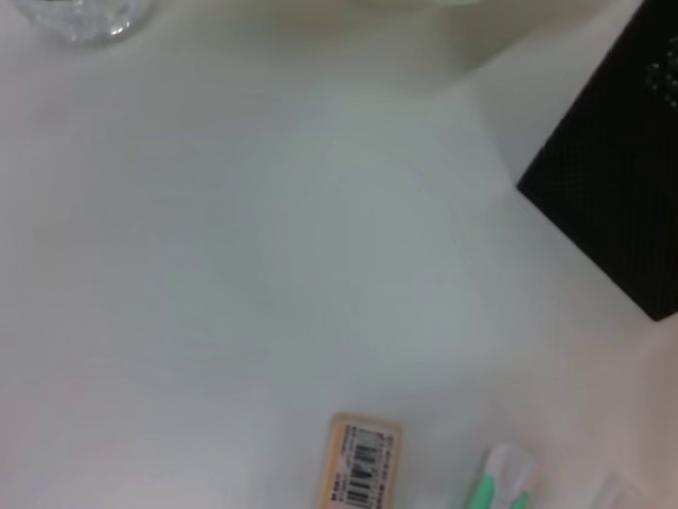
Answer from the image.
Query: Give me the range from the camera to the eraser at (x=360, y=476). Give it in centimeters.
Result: Close to 20.2 cm.
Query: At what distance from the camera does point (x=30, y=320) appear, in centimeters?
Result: 22.0 cm.
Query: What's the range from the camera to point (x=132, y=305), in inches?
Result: It's roughly 8.8 in from the lens.
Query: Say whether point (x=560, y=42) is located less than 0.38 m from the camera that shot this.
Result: yes
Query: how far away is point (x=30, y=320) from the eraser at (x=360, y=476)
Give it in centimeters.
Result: It comes to 12.3 cm.
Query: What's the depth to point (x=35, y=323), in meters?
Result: I'd say 0.220 m.
